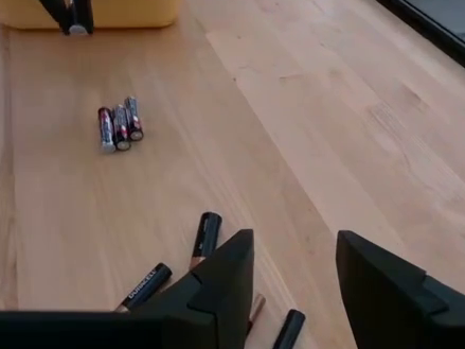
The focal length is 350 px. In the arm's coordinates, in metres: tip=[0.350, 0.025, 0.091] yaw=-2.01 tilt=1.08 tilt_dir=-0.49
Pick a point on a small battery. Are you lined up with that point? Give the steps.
Small battery: pixel (104, 111)
Going straight down, the gripper lands at: (268, 340)
Error right in the picture ≈ -0.128 m
Error up in the picture ≈ 0.157 m
Picture right, in the arm's axes = (cos(yaw), sin(yaw)) = (cos(-2.01), sin(-2.01)) = (-0.425, -0.905)
Picture up, in the arm's axes = (-sin(yaw), cos(yaw)) = (0.905, -0.425)
Move = error right × picture right + error up × picture up = -0.128 × (-0.425, -0.905) + 0.157 × (0.905, -0.425) = (0.196, 0.049) m
New position = tip + move = (0.350, 0.025) + (0.196, 0.049) = (0.546, 0.074) m
Length of the move = √(0.196² + 0.049²) = 0.202 m
Lined up (within 0.02 m)? 0.202 ≥ 0.02, so no
